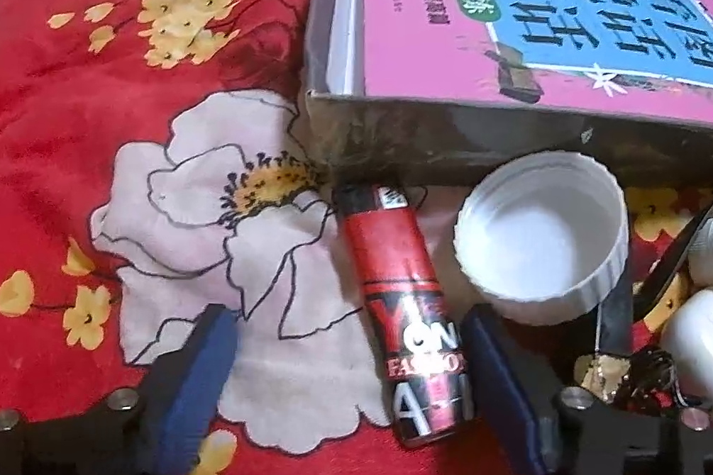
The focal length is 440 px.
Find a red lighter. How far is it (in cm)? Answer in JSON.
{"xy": [406, 313], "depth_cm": 11.3}
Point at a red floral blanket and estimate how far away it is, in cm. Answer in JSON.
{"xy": [2, 128], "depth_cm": 16.1}
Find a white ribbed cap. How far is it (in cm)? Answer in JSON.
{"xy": [545, 242], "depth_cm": 11.1}
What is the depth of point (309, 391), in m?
0.11
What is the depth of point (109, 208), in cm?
12.3
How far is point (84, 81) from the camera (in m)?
0.18
